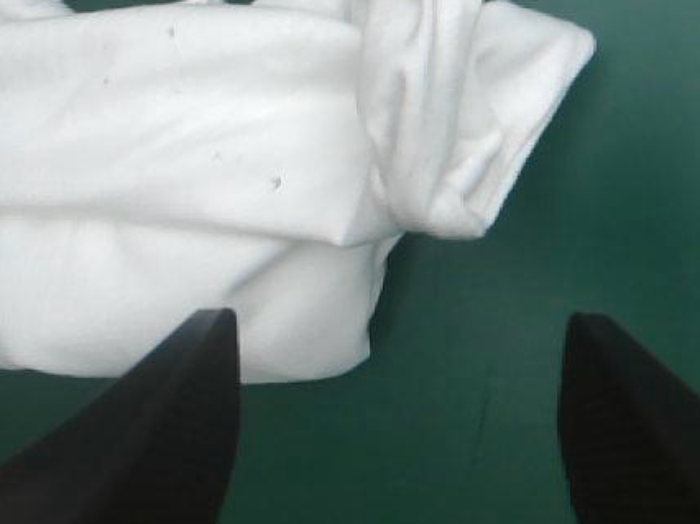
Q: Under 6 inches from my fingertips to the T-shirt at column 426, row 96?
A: Yes
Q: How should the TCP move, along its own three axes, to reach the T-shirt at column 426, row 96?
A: 0.2 inches right, 1.1 inches up and 2.1 inches forward
